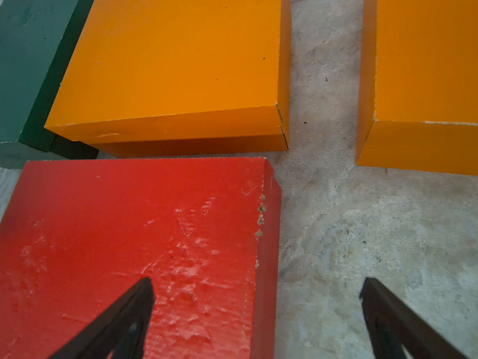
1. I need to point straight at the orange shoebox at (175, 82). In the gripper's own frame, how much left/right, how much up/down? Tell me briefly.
Move 11.4 cm to the left and 5.4 cm up.
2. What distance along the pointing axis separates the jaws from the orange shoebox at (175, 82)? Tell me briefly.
Around 22.7 cm to go.
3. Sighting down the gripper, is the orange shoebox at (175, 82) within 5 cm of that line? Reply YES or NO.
NO
